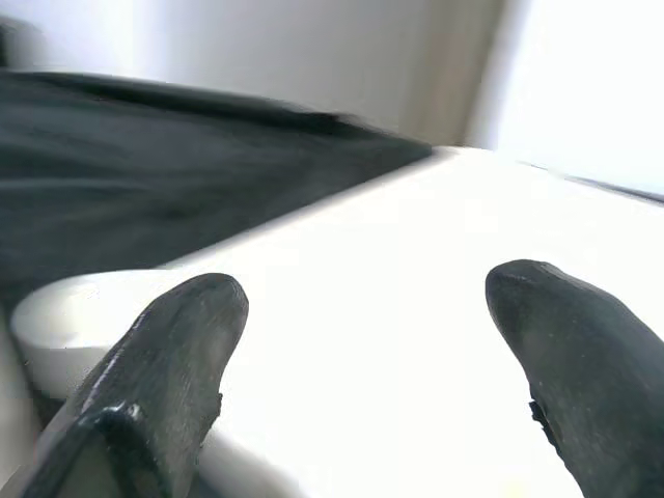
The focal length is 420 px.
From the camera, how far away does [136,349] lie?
0.07 m

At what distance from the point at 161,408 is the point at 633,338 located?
7.2 cm

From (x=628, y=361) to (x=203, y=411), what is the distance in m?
0.07

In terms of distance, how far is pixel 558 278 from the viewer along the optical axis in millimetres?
80

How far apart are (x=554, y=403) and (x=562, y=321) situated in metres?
0.02

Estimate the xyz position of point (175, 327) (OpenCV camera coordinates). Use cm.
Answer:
(-2.6, 1.4, 7.0)

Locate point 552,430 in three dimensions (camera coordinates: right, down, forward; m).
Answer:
(0.042, 0.035, 0.080)

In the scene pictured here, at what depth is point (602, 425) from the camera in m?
0.07

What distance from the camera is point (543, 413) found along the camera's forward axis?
8.8 cm

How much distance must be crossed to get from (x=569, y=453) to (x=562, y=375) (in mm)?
14

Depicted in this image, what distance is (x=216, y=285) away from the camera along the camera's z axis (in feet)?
0.29

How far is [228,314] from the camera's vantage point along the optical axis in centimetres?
8.9

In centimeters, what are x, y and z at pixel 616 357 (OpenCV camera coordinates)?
(4.3, 1.7, 6.4)

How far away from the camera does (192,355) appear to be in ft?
0.24

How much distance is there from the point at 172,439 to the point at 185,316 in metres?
0.02

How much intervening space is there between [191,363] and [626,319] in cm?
7.2

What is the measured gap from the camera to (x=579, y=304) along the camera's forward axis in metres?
0.07

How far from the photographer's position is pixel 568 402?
7.3 centimetres
